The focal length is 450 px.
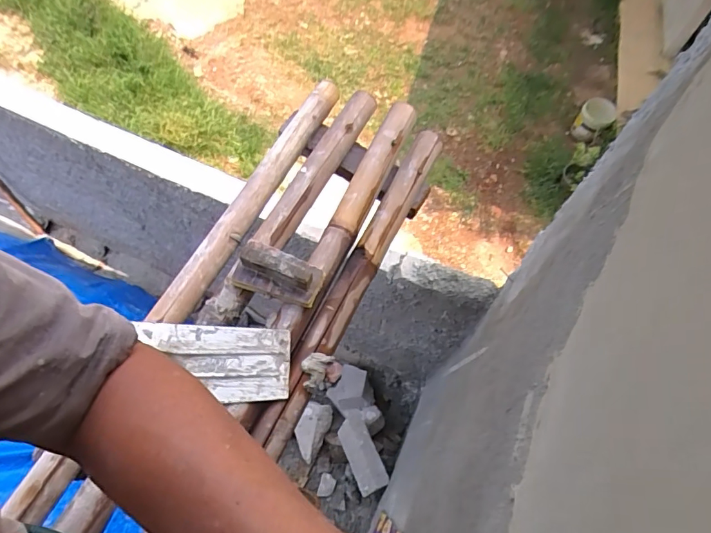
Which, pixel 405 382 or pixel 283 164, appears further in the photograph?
pixel 405 382

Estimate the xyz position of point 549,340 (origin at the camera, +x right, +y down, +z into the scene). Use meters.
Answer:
(0.268, 0.103, 0.620)

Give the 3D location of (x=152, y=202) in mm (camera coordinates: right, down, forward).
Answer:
(-772, -243, 1701)

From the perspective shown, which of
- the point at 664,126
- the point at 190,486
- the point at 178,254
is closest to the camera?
the point at 190,486

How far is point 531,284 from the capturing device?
0.901m

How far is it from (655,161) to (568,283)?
199 millimetres

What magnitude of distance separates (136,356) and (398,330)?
1.456 meters

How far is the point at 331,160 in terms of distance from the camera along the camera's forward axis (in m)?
0.680

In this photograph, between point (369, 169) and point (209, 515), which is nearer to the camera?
point (209, 515)

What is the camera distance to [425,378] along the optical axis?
1.989 m

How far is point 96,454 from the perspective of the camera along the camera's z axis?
24.6cm

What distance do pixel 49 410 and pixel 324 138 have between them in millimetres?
578

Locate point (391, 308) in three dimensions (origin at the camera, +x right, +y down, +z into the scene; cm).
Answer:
(12.2, 14.2, 152.9)

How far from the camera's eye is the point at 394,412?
2170 mm

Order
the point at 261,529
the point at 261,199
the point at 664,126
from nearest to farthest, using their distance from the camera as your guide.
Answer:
the point at 261,529, the point at 664,126, the point at 261,199

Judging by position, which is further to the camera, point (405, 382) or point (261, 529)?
point (405, 382)

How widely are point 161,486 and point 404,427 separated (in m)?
2.040

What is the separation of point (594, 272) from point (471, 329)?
0.828 meters

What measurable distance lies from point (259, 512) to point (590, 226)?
644mm

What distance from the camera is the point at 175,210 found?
1675mm

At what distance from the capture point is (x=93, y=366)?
253mm

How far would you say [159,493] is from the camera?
22.2cm

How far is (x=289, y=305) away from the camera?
579 millimetres
